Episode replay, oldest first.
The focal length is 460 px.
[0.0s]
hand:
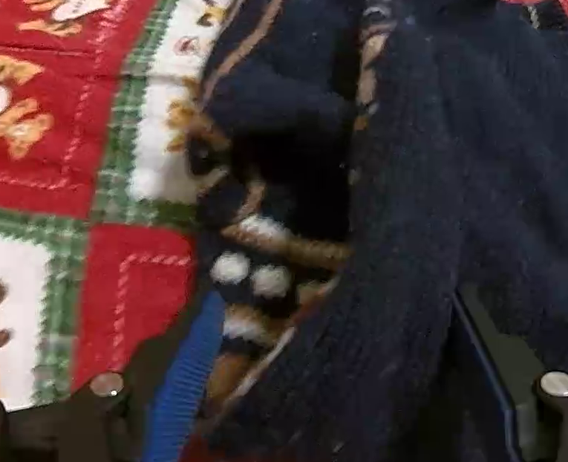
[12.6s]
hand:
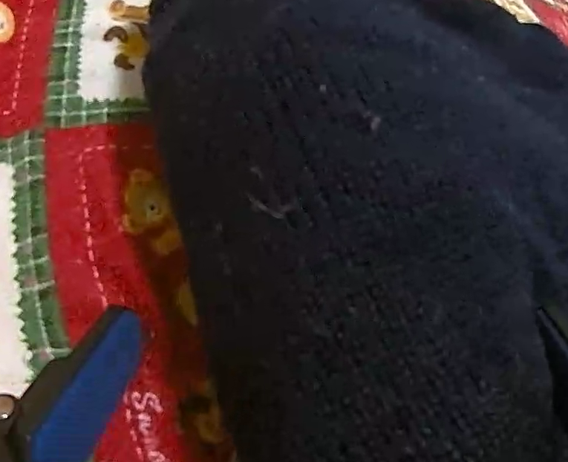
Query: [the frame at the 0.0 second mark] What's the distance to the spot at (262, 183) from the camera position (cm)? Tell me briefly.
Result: 13.8 centimetres from the camera.
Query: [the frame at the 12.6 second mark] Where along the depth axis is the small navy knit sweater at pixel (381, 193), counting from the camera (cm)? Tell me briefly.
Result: It's 8.1 centimetres away.
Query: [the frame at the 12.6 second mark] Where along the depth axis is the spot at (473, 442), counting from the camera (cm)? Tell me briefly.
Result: 6.8 centimetres or so.
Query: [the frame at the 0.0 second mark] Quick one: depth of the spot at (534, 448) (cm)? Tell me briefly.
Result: The depth is 6.2 centimetres.
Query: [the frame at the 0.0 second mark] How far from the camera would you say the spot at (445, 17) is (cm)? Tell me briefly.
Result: Close to 20.1 centimetres.
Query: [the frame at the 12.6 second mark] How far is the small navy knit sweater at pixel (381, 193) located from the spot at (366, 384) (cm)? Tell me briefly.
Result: My estimate is 3.4 centimetres.
